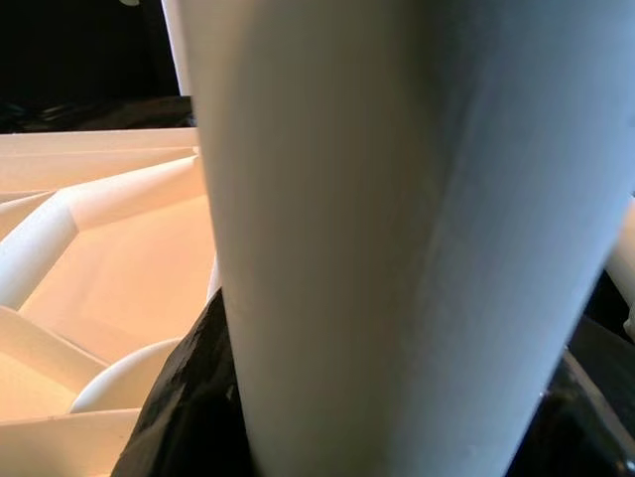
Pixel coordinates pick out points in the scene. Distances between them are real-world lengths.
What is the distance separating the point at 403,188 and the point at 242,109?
0.021m

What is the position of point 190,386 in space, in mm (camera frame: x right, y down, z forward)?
(-19, 23, 61)

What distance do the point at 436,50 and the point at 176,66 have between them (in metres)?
0.616

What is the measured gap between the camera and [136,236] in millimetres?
242

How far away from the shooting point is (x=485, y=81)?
1.67 inches

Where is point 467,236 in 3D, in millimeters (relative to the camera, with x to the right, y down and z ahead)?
(18, 0, 48)

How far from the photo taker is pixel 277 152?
4.8 cm

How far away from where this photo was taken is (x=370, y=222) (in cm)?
4.8

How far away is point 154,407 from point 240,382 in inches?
0.52

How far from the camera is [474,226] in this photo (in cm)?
4.8

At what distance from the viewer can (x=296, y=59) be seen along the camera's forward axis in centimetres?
4.3

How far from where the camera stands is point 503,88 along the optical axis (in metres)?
0.043

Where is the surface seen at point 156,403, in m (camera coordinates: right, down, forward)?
(-0.024, 0.026, 0.060)

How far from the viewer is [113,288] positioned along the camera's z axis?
8.04 inches

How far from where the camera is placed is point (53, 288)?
208 millimetres

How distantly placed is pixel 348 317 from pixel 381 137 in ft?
0.076
